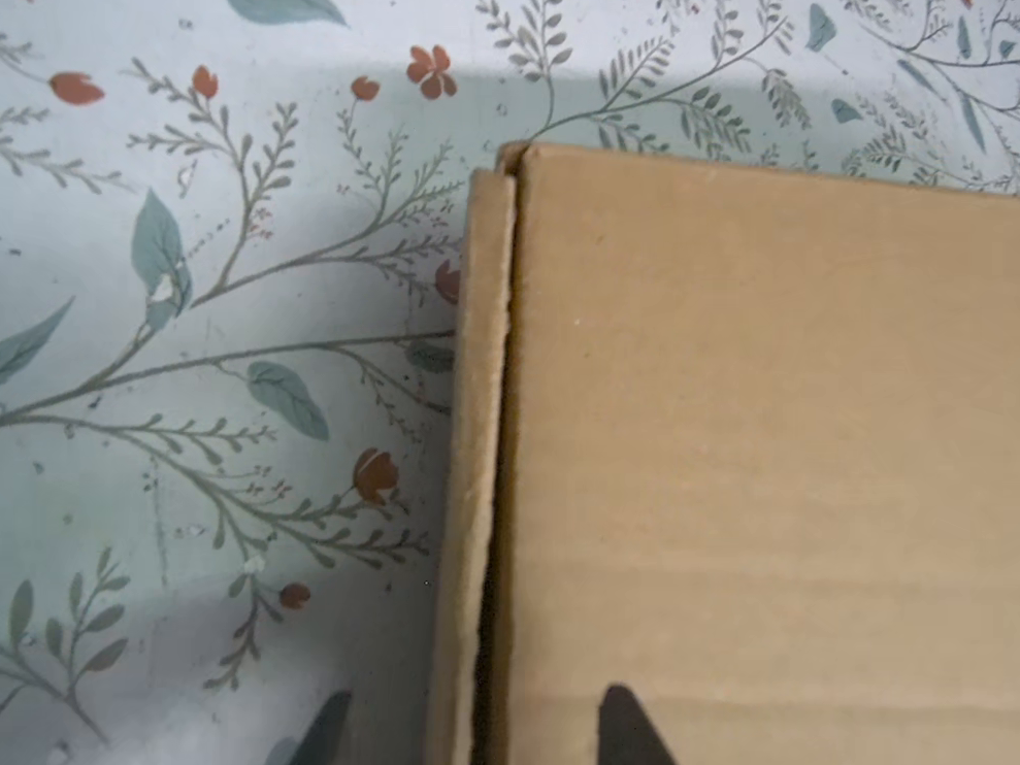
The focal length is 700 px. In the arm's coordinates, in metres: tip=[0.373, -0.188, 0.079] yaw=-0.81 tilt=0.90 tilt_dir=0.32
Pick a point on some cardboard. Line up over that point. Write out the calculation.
Cardboard: at (981, 494)
Going straight down, the gripper lands at: (320, 680)
Error right in the picture ≈ 0.110 m
Error up in the picture ≈ 0.034 m
Picture right, in the arm's axes = (cos(yaw), sin(yaw)) = (cos(-0.81), sin(-0.81)) = (0.689, -0.724)
Picture up, in the arm's axes = (-sin(yaw), cos(yaw)) = (0.724, 0.689)
Move = error right × picture right + error up × picture up = 0.110 × (0.689, -0.724) + 0.034 × (0.724, 0.689) = (0.100, -0.056) m
Target = tip + move = (0.373, -0.188) + (0.100, -0.056) = (0.473, -0.244) m
Length of the move = √(0.100² + (-0.056)²) = 0.115 m
Lined up already (within 0.02 m)? 0.115 ≥ 0.02, so no
